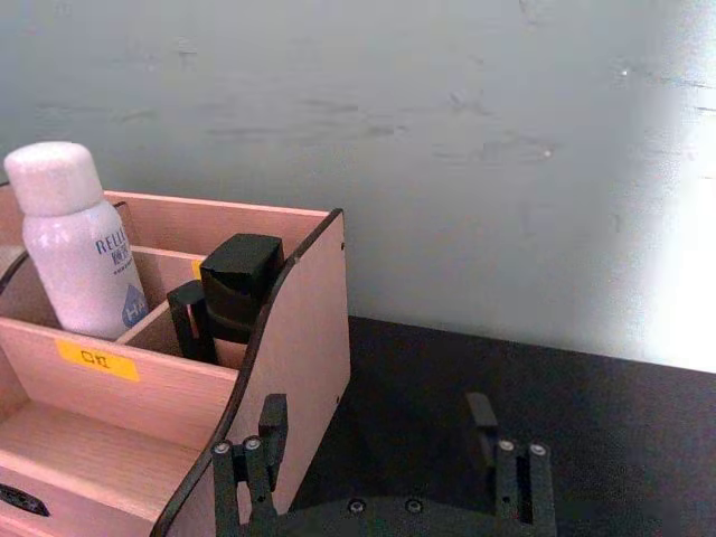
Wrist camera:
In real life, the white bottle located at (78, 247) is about 10 cm long.
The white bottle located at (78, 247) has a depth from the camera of 21 cm.
